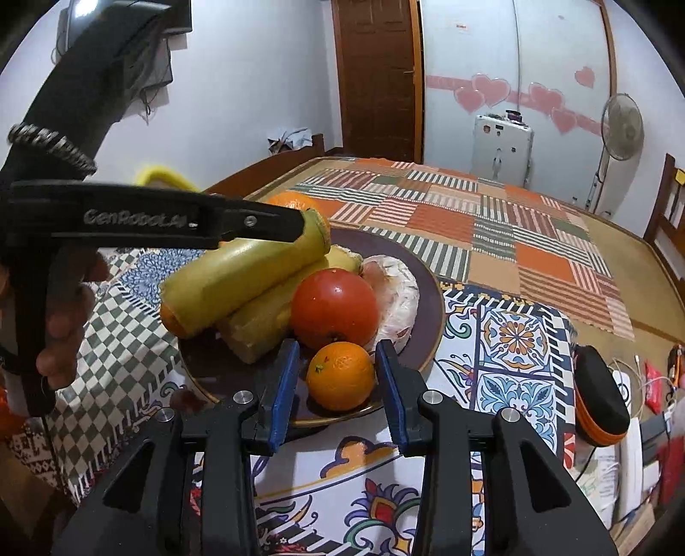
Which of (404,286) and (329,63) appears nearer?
(404,286)

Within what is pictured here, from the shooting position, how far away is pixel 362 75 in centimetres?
200.9

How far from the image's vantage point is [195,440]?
6.1cm

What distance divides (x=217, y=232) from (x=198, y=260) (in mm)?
65

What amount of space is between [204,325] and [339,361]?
77 mm

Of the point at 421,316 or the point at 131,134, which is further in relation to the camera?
the point at 131,134

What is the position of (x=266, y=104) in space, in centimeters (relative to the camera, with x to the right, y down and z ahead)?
(-50.2, -133.2, 158.6)

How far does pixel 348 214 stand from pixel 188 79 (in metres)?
1.279

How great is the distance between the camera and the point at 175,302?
0.387 feet

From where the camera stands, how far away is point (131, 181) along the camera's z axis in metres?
0.928

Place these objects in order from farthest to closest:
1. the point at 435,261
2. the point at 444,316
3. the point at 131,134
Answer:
the point at 131,134
the point at 435,261
the point at 444,316

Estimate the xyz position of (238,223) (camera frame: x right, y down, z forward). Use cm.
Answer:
(-4.2, -2.7, 10.9)

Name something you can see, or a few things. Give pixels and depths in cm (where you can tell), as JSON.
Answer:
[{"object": "small orange", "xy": [340, 377], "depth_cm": 11.0}, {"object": "black case", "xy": [600, 397]}, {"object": "dark brown plate", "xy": [430, 299], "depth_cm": 17.7}, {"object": "red tomato", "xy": [334, 308], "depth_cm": 13.2}]

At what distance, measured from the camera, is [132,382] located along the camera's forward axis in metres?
0.157

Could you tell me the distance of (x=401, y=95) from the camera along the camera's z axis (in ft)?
6.517

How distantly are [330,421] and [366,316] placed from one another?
5.6cm

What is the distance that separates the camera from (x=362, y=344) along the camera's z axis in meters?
0.141

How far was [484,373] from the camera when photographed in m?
0.153
